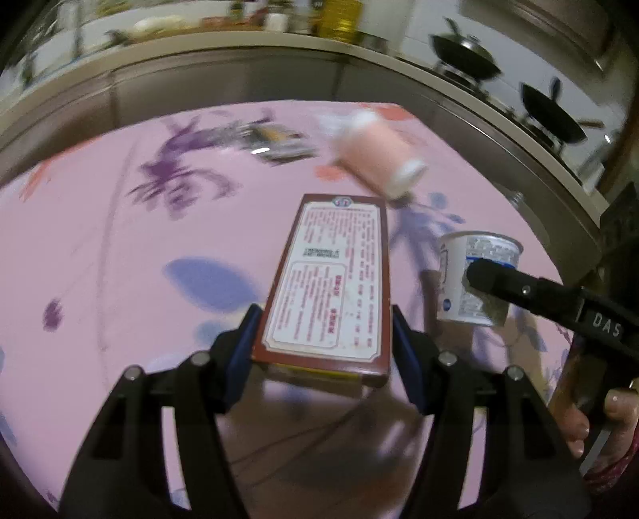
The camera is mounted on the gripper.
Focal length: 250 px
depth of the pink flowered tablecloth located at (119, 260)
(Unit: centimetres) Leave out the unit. 13.6
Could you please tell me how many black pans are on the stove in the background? Two
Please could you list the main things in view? Box, pink and white container, small white tub, crinkled silvery packet, floral tablecloth, black gripper, hand, pans, kitchen counter
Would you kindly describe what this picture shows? A black two-fingered gripper reaches around a red-brown and white box on a table with a pink floral cloth, with a few other items nearby and a kitchen counter behind.
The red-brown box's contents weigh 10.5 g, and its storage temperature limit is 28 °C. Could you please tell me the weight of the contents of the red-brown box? 10.5 g
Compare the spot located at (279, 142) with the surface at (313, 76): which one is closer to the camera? spot located at (279, 142)
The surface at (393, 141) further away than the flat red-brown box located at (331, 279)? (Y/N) Y
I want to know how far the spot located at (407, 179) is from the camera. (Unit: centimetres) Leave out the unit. 21.3
